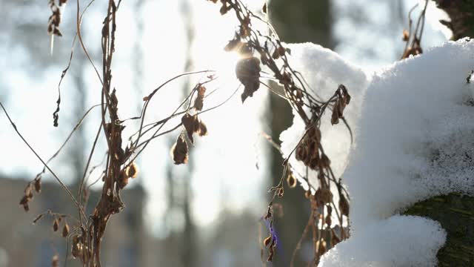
Q1. What is the distance between the camera and the dried flower cluster at pixel 30,191 in metres?
A1. around 0.490m

Q2. What's the z-distance of the brown leaf at pixel 189,124 from the camera in metres?
A2. around 0.432m

Q3. Distance of the surface at 466,150 from the lens in metres?
A3. around 0.408m

Q4. How far back from the lens is the surface at 462,202 in metres?
A4. around 0.400m

